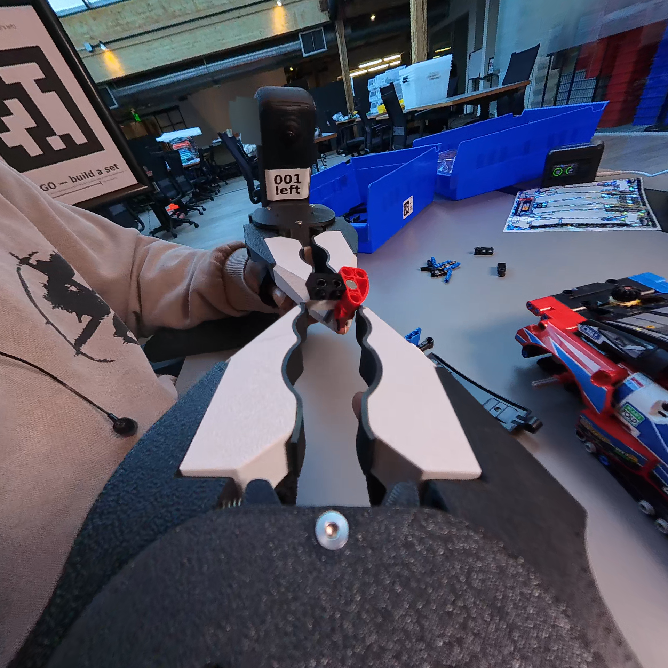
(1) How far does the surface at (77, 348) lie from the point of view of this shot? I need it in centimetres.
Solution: 21.0 cm
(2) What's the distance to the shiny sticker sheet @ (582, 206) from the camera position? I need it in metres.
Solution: 0.412 m
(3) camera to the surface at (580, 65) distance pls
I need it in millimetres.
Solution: 3689 mm
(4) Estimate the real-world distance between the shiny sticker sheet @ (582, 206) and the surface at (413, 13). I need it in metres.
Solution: 5.662 m
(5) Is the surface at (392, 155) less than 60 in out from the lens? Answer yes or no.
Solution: Yes
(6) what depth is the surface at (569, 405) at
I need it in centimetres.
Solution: 18.9 cm
